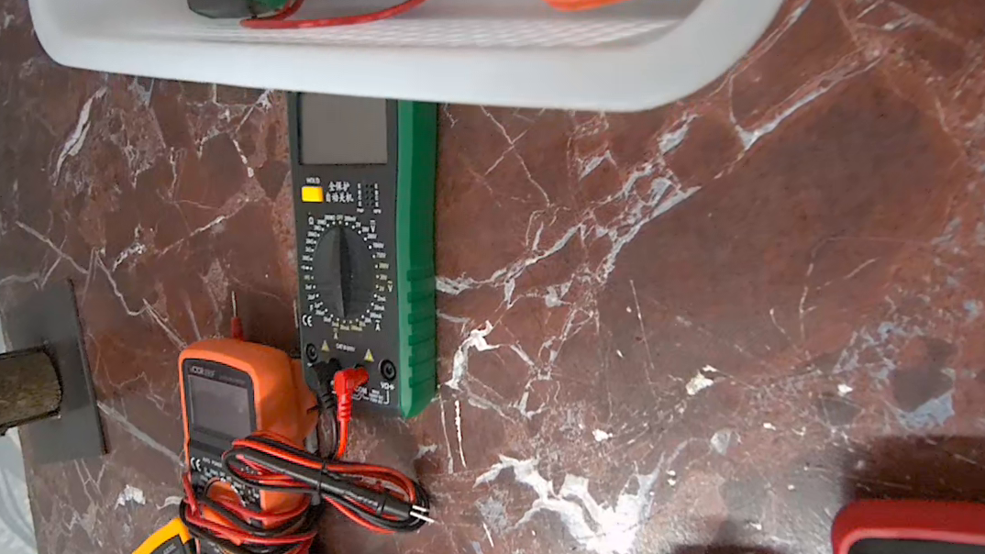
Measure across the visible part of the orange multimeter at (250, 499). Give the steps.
Physical span ≈ 7.5 cm
Edges: (184, 501), (308, 498)
Span in the image = √((308 − 184)² + (501 − 498)²) = 124 px
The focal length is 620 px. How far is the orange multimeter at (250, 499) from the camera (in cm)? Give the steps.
Distance = focal length × physical span / span in the image = 620 × 7.5 / 124 = 37.5 cm
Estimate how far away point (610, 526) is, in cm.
27.5
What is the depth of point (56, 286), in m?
0.549
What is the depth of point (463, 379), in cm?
31.3
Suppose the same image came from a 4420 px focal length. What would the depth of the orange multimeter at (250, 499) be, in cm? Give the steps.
Distance = focal length × physical span / span in the image = 4420 × 7.5 / 124 = 267.3 cm
